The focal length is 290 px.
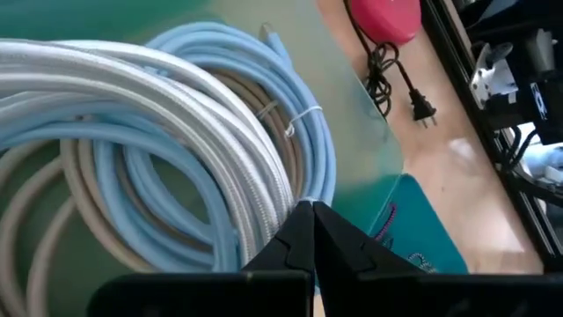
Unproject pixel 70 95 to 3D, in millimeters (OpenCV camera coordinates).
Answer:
(-74, -23, 98)

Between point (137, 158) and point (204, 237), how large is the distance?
0.142 feet

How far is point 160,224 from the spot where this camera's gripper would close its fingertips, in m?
0.065

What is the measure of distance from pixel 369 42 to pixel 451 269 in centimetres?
25.0

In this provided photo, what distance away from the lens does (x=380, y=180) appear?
0.673 feet

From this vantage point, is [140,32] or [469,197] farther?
[469,197]

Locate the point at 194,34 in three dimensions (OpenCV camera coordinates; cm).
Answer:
(-4.8, -6.8, 15.2)

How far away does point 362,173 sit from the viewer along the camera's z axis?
0.716 ft

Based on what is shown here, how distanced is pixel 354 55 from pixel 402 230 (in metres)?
0.187

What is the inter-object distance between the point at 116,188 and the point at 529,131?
63.8 centimetres

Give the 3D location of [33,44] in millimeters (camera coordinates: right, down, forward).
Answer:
(-76, -36, 86)

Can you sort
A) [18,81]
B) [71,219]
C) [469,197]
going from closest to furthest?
[18,81] < [71,219] < [469,197]

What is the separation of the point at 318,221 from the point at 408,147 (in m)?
0.296

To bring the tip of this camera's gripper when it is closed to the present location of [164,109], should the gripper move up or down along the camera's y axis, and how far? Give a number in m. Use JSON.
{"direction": "up", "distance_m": 0.037}

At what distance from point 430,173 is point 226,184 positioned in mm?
339

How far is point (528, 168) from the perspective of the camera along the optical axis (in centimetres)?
52.9

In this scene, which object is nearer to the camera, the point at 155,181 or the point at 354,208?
the point at 155,181

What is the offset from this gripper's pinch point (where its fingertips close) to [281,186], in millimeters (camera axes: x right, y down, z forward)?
(-11, -9, 2)

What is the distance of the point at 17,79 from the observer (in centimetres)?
8.8

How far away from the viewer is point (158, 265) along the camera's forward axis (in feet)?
0.386

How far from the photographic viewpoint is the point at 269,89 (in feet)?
0.591

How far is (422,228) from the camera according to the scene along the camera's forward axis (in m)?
0.248

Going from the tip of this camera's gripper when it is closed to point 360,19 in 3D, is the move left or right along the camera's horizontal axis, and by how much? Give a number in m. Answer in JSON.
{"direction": "right", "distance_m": 0.077}

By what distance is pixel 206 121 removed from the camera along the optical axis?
0.326ft

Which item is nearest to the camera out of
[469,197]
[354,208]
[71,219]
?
[71,219]

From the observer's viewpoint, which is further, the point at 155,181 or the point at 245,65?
the point at 245,65

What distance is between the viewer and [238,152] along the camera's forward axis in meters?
0.104
